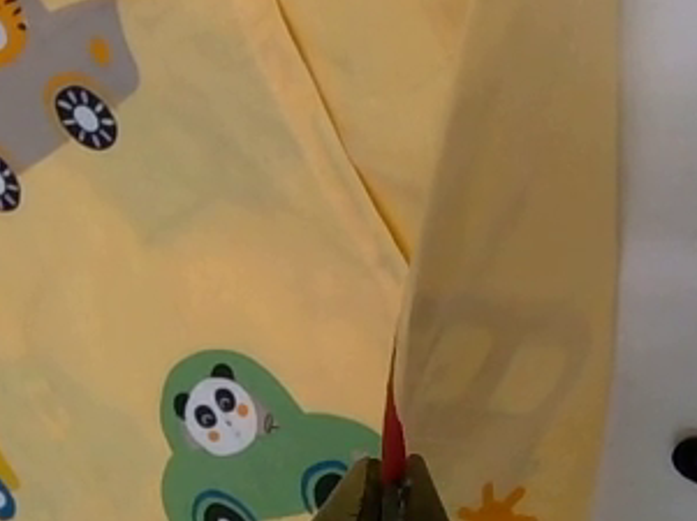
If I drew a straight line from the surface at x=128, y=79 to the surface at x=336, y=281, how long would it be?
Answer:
around 77 millimetres
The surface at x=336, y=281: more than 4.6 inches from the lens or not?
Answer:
yes
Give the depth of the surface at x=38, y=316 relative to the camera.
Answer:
around 290 millimetres
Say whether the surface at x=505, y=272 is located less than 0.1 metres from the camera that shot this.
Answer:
no
